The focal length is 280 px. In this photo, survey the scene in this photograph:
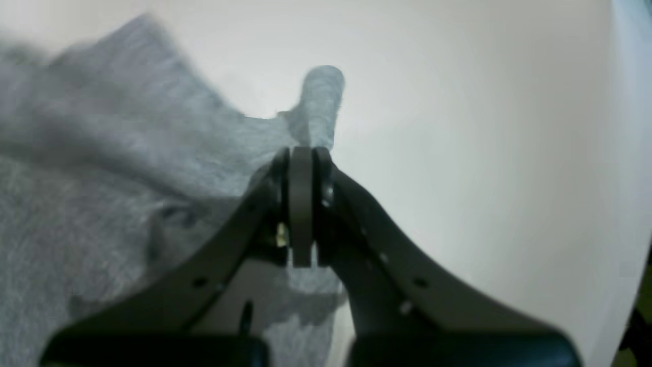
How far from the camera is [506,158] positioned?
27.6 centimetres

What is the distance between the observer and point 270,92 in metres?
0.211

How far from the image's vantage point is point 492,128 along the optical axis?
272 millimetres

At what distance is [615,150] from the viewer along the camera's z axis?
32.3 centimetres

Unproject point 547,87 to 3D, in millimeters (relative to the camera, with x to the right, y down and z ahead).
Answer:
(233, -102, 292)

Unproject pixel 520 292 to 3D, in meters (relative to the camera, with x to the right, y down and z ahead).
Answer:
(0.197, 0.110, 0.282)

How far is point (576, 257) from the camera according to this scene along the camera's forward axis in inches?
12.07

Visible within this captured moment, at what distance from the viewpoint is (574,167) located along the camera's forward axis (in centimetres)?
30.3

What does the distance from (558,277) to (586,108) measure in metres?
0.190

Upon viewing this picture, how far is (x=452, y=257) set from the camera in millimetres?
259

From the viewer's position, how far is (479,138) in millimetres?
268

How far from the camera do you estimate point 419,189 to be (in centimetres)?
25.2

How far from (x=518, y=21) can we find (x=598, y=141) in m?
0.167

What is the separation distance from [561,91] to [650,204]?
20.6 centimetres

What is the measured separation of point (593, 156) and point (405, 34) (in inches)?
10.30

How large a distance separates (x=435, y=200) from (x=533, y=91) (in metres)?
0.162

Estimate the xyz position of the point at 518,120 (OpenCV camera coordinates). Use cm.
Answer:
(19.4, -6.5, 28.1)

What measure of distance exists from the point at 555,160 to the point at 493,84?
11.0 cm
